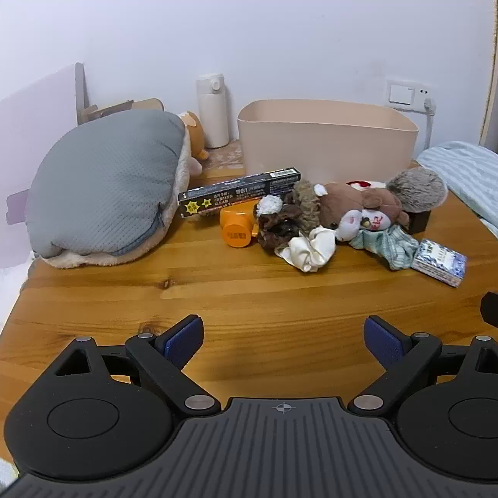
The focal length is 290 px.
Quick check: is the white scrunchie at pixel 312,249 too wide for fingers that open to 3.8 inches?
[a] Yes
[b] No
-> [b]
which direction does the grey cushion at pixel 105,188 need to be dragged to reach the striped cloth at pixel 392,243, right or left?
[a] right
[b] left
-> [a]
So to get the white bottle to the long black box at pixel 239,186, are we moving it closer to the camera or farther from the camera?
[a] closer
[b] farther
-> [a]
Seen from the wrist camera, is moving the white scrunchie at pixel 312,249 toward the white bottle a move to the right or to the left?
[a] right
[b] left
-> [b]
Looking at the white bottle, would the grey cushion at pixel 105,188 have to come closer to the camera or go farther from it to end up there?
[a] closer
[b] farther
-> [b]
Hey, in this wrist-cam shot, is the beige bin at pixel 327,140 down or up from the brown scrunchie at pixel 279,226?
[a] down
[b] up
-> [b]
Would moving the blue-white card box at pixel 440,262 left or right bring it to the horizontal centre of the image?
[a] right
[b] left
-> [b]
